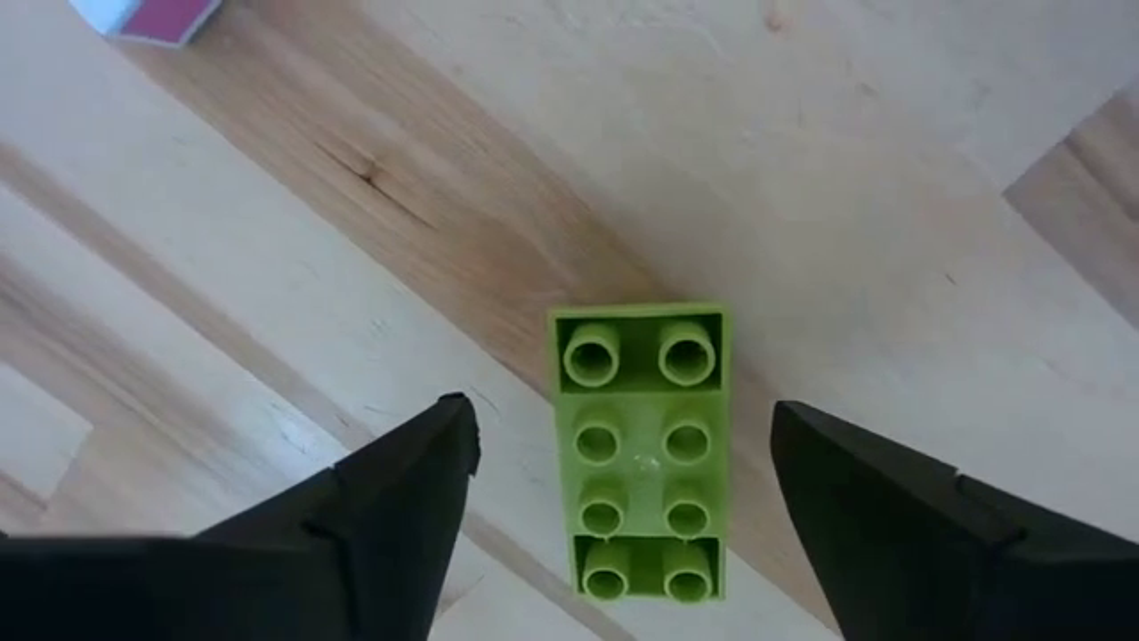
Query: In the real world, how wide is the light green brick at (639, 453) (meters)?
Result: 0.032
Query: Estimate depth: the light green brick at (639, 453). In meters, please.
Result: 0.108
